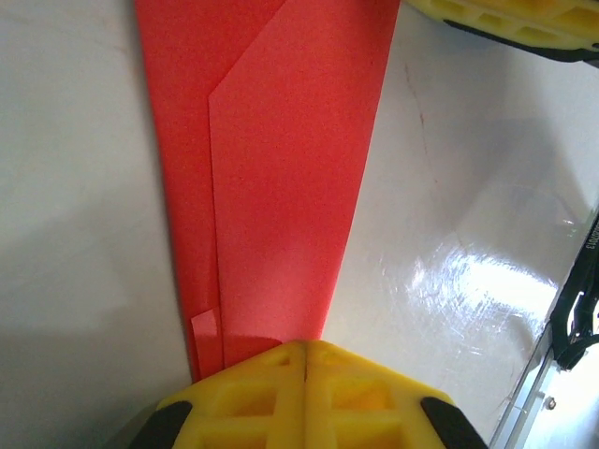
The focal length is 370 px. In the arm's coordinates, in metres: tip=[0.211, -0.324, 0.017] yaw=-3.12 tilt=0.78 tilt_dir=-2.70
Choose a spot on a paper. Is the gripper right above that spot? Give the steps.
Paper: pixel (282, 187)
Spot straight below the gripper: (298, 356)
Gap right in the image ≈ -0.006 m
Gap up in the image ≈ 0.044 m
Image right, in the arm's axes = (cos(yaw), sin(yaw)) = (cos(-3.12), sin(-3.12)) = (-1.000, -0.022)
Image up, in the arm's axes = (-sin(yaw), cos(yaw)) = (0.022, -1.000)
Move = gap right × image right + gap up × image up = -0.006 × (-1.000, -0.022) + 0.044 × (0.022, -1.000) = (0.007, -0.044) m
Target = tip + move = (0.211, -0.324) + (0.007, -0.044) = (0.218, -0.368) m
Distance to move = √(0.007² + (-0.044)²) = 0.045 m
Lined up (within 0.02 m)? 0.045 ≥ 0.02, so no
